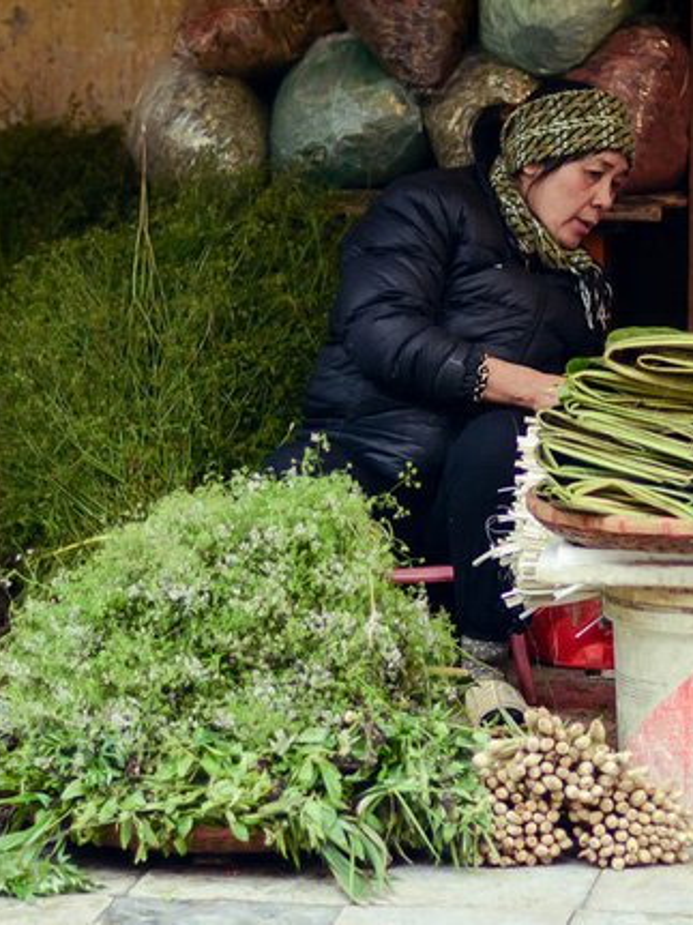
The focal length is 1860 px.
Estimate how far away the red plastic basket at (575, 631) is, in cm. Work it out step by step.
Edges: (526, 635), (612, 635)
Physical span ≈ 23.9 cm
Span in pixels = 612 − 526 = 86 px
Depth = focal length × physical span ÷ span in pixels = 1860 × 23.9 ÷ 86 = 516.9 cm
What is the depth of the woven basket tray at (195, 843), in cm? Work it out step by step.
Edges: (99, 835), (268, 843)
Physical span ≈ 34.4 cm
Span in pixels = √((268 − 99)² + (843 − 835)²) = 169 px
Depth = focal length × physical span ÷ span in pixels = 1860 × 34.4 ÷ 169 = 378.6 cm
